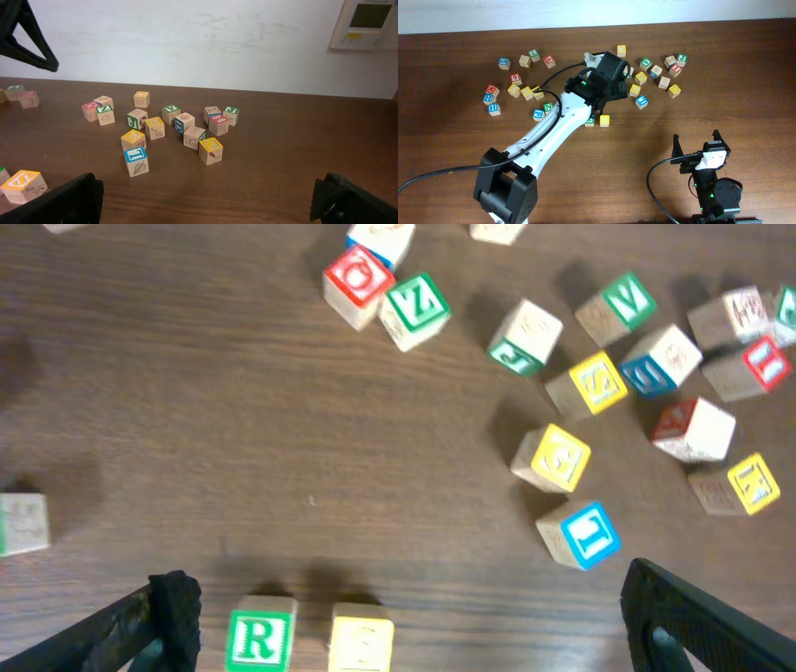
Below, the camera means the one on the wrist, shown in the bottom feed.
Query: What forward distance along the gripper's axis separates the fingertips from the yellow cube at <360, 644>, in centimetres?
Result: The axial distance from the jaws to the yellow cube at <360, 644> is 7.3 centimetres.
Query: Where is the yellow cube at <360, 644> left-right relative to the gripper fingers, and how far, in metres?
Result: The lateral move that lines the hand up with the yellow cube at <360, 644> is 0.019 metres to the left.
